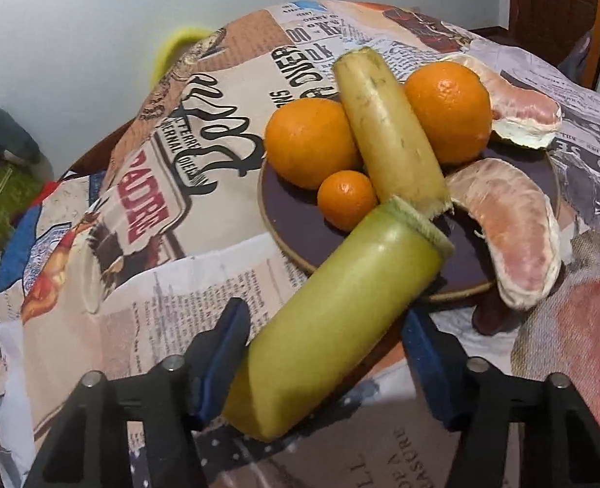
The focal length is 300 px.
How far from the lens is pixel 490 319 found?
111mm

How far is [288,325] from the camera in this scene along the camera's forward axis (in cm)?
10.3

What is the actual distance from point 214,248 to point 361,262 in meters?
0.107

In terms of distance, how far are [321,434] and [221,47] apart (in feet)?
1.708

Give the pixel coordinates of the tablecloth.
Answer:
(131, 285)

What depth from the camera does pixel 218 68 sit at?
0.379m

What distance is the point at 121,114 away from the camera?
1.141 m

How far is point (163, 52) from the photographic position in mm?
1024

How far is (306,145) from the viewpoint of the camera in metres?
0.156

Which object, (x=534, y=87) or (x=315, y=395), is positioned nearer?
(x=315, y=395)

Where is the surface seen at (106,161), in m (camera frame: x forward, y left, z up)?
(0.701, 0.557, 0.222)

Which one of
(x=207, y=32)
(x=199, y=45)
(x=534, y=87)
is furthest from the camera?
(x=207, y=32)

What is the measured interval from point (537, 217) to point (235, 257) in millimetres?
161

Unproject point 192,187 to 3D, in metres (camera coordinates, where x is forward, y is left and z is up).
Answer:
(0.224, 0.085, 0.044)

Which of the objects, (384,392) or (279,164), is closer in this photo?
(384,392)

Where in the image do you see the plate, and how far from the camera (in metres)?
(288, 226), 0.166 metres

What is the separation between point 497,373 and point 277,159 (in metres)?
0.148

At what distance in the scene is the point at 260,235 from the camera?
18.0 cm

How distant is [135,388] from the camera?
0.069 m
